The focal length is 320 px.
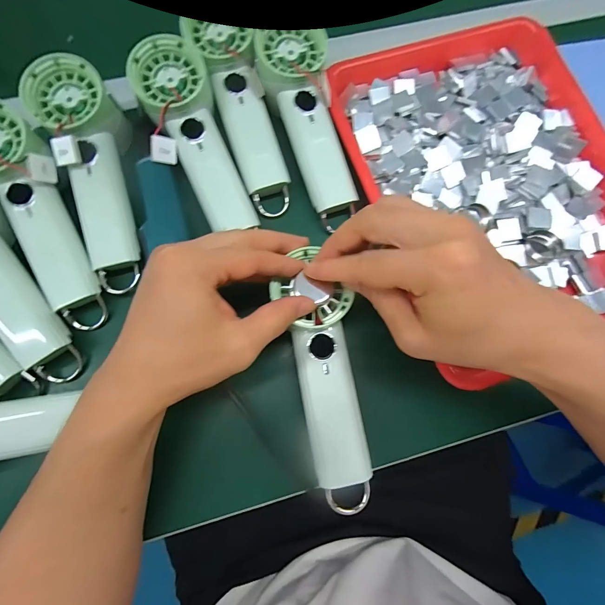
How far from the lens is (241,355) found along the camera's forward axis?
7.37 inches

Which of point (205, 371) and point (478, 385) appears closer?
point (205, 371)

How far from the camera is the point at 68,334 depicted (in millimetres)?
268

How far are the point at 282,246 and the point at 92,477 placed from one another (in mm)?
183

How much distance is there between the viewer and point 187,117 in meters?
0.281

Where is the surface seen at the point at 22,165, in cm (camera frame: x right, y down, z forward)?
(-22.3, -10.9, 25.6)

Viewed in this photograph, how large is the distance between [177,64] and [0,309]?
0.251 m

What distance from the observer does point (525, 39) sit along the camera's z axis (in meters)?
0.338

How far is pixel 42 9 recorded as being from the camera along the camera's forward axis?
70.0 centimetres

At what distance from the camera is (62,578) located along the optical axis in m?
0.187

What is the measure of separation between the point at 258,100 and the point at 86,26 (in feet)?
2.713

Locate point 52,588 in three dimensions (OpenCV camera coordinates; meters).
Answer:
(-0.145, 0.166, 0.187)

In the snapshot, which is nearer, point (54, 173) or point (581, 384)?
point (581, 384)

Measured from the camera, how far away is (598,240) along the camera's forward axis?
0.313 meters

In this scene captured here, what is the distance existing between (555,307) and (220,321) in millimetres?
191

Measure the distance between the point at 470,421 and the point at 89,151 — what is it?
16.65 inches

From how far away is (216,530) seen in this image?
0.384 m

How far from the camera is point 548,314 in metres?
0.181

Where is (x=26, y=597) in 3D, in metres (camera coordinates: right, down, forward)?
(-0.158, 0.169, 0.185)

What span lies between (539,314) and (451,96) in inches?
10.51

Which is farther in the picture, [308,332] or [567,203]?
[567,203]

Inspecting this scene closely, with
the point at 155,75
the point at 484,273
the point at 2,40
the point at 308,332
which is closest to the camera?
the point at 484,273

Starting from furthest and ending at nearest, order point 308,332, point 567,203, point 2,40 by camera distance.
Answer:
point 2,40 → point 567,203 → point 308,332
